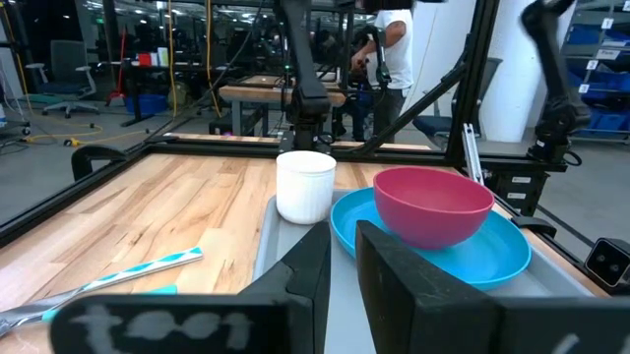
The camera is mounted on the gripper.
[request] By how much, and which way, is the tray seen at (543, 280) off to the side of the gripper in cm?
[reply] Close to 25.9 centimeters right.
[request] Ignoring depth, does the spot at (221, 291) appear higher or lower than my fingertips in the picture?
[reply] In the picture, the spot at (221, 291) appears lower than the fingertips.
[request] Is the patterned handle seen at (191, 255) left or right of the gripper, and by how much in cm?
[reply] 16.1 centimeters left, roughly.
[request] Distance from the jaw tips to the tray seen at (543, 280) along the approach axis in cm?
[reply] 21.7 centimeters in the pointing direction.
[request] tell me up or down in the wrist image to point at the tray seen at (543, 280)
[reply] Camera frame says down.
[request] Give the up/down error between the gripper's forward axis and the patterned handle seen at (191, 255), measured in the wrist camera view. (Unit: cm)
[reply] Approximately 15.7 centimeters down.
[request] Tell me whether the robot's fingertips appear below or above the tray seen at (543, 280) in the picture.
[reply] The robot's fingertips appear above the tray seen at (543, 280) in the picture.
